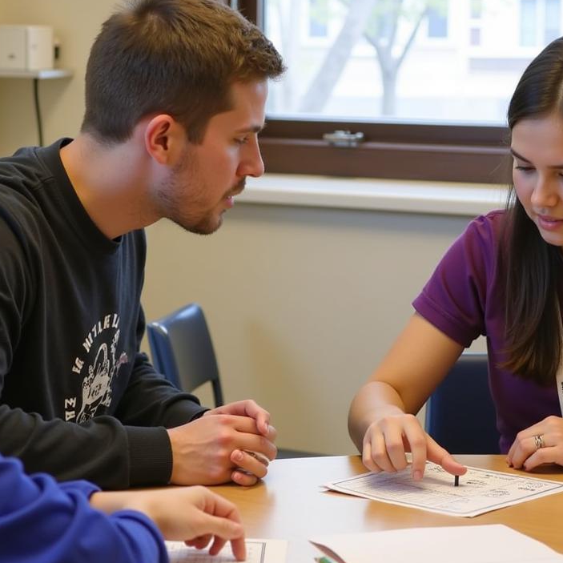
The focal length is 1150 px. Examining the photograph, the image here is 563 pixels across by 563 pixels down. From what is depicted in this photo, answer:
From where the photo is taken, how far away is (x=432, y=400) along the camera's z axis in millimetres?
2206

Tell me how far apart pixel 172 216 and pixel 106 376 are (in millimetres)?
274

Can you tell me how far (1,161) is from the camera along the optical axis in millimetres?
1737

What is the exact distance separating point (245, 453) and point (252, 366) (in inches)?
66.3

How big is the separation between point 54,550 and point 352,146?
2.41m

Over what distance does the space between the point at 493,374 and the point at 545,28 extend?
1454 millimetres

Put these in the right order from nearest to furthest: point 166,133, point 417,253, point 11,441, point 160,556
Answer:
point 160,556 → point 11,441 → point 166,133 → point 417,253

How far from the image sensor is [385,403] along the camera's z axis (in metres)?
1.88

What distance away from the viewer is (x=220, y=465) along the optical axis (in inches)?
61.8

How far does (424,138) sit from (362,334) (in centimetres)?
61

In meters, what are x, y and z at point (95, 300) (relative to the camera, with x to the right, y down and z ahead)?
(-0.29, 0.03, 1.78)

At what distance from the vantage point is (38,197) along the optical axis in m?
1.70

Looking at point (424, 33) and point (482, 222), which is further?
point (424, 33)

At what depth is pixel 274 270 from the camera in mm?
3210

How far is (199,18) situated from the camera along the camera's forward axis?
175cm

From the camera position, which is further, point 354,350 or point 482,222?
point 354,350

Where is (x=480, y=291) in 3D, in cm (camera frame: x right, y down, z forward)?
(35, 2, 204)

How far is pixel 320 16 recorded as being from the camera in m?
3.40

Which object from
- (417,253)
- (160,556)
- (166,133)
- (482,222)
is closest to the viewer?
(160,556)

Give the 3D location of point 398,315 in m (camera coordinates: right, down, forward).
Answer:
(0.31, 0.09, 3.08)

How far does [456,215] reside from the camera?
2.97m

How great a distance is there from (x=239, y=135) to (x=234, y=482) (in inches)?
21.2

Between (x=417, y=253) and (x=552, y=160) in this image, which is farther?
(x=417, y=253)
